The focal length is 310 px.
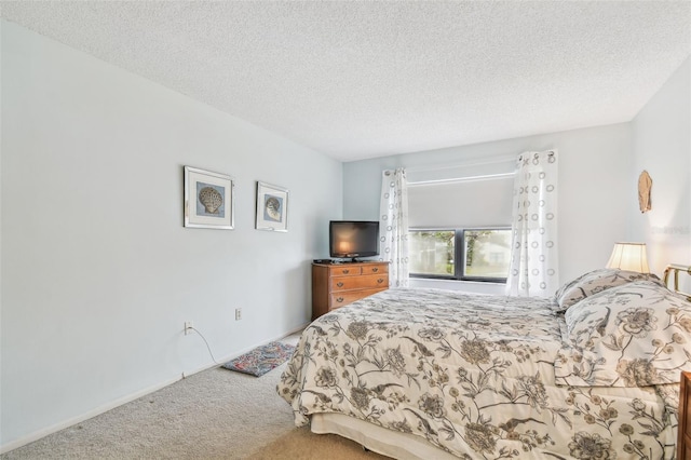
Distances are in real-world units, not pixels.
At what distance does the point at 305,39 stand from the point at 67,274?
216 cm

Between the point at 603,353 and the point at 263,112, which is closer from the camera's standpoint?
the point at 603,353

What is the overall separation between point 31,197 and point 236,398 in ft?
6.20

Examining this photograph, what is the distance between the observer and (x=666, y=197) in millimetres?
2385

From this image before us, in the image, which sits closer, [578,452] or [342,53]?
[578,452]

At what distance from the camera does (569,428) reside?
1289mm

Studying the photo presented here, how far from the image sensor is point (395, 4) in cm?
164

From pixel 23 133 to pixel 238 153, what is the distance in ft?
5.25

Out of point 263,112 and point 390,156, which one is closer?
point 263,112

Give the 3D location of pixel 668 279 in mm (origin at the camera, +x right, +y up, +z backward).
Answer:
(2449, -372, -2311)

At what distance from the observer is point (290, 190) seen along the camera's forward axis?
3926 mm

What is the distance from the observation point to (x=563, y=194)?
11.8 ft

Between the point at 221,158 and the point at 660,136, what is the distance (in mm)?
3857

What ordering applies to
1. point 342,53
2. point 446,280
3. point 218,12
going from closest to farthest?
point 218,12 < point 342,53 < point 446,280

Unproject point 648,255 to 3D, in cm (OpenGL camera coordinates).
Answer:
(273, -23, -275)

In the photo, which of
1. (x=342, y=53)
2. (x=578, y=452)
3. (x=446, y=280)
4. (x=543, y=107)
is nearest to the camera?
(x=578, y=452)

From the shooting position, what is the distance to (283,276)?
3.80 metres

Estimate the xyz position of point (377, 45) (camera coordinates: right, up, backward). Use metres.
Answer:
(0.21, 1.19, -1.98)

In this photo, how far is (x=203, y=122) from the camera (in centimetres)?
285

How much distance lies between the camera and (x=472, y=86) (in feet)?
8.22

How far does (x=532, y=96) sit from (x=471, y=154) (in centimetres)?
141

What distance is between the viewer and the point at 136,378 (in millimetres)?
2338

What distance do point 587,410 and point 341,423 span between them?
1213 millimetres
